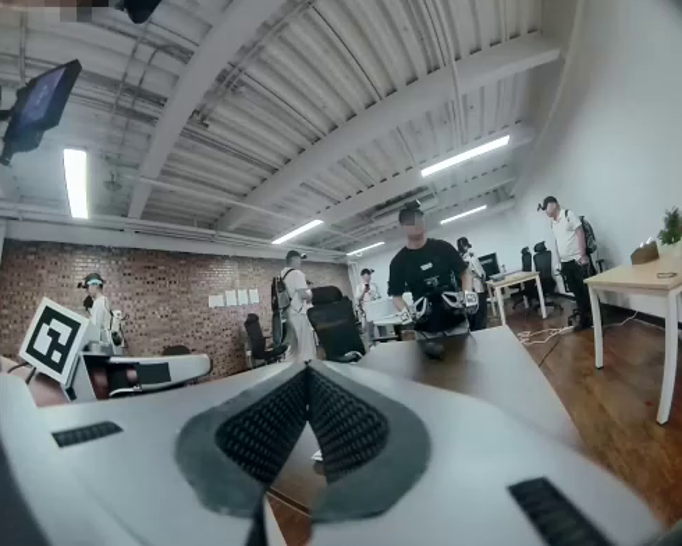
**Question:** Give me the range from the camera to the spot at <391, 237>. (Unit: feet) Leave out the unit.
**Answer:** 18.1

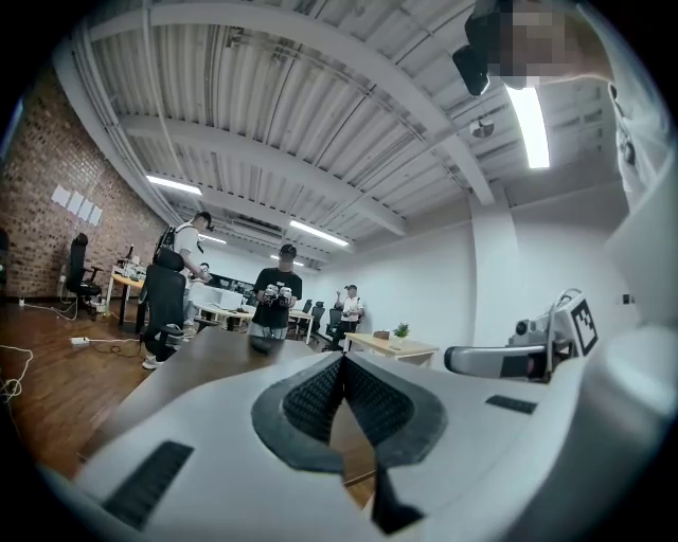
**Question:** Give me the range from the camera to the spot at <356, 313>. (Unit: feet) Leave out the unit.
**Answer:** 10.6

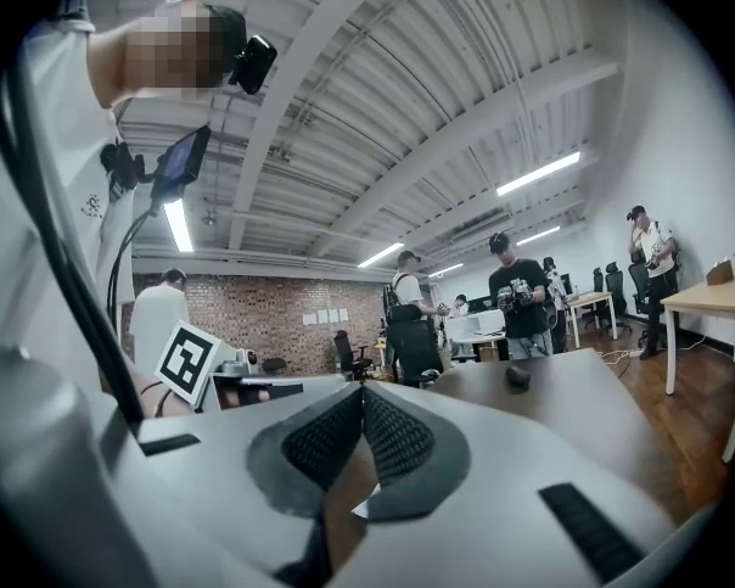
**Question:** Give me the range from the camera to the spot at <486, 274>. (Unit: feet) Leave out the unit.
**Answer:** 15.5

